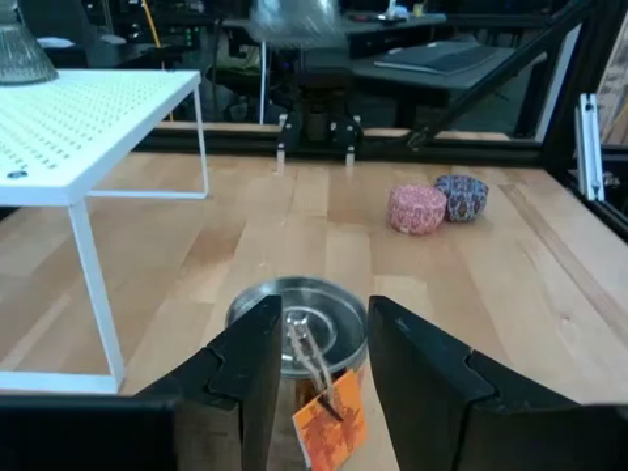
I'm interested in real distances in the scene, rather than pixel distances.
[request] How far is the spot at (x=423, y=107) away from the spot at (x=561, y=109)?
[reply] 450 millimetres
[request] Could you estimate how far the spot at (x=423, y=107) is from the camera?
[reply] 1071 millimetres
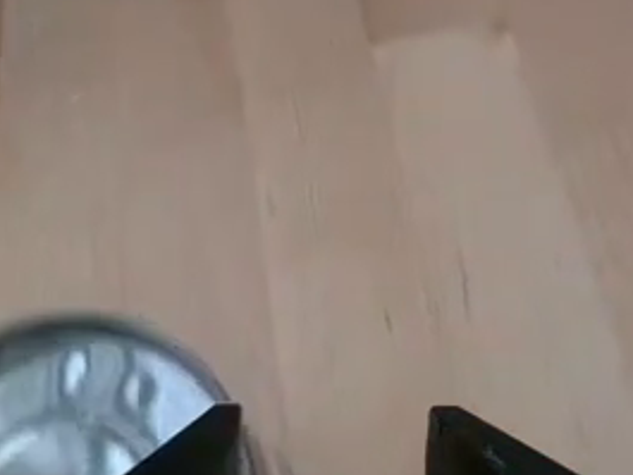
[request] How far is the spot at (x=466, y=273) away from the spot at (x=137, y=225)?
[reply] 109 millimetres
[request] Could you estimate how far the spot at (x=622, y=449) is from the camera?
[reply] 207 millimetres
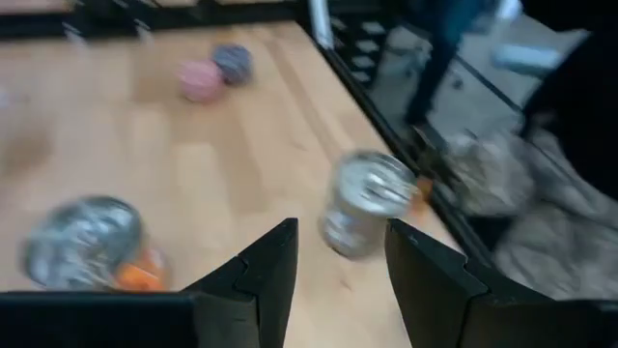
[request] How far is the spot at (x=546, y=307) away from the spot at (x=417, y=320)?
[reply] 44 millimetres
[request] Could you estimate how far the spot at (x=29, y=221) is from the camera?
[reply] 323 millimetres
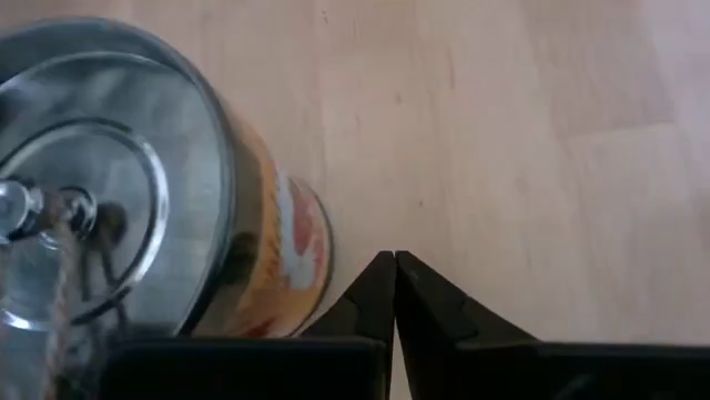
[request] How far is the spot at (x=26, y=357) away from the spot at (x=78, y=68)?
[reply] 55 millimetres
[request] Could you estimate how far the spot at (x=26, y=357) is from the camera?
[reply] 61 millimetres
